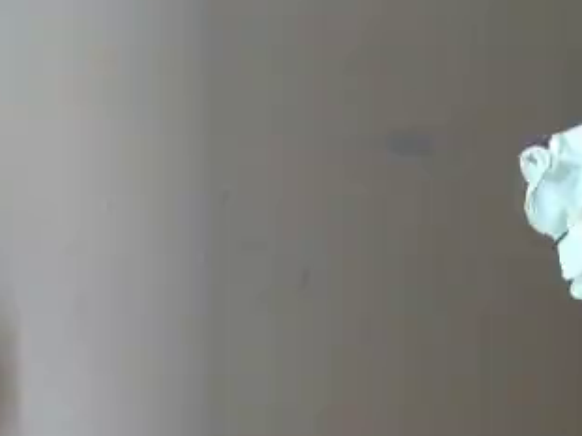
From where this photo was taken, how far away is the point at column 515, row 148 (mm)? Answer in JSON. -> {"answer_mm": 611}
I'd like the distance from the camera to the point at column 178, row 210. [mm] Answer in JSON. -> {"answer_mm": 628}
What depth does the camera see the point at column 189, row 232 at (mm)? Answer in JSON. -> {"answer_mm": 626}
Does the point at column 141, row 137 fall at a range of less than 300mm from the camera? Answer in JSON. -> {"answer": false}
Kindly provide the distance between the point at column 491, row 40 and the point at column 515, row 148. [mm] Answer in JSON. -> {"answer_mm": 94}
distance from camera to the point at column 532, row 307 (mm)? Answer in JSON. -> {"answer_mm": 602}
